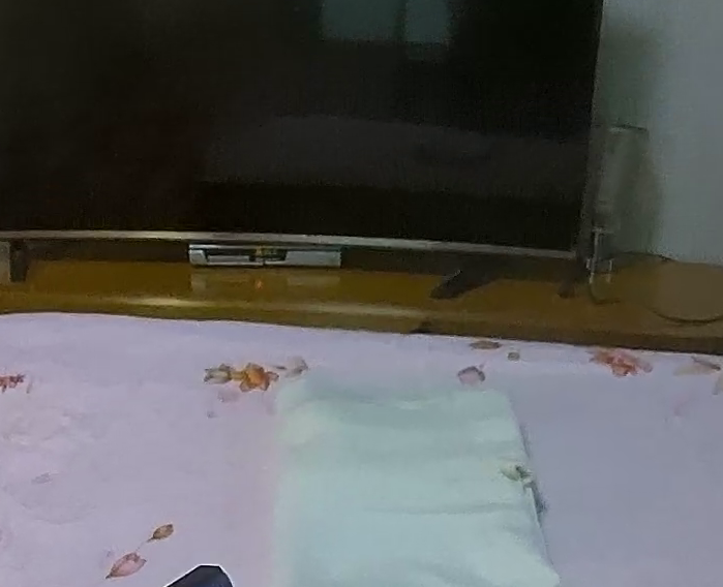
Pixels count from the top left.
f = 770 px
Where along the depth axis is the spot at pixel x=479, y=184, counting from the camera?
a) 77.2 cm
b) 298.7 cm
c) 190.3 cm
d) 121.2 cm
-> d
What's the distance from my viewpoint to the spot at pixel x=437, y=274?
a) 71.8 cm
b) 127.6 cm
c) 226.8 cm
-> b
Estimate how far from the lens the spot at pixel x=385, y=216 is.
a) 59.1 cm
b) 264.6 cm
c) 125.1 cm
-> c
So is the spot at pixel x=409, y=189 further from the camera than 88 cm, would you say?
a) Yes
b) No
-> a
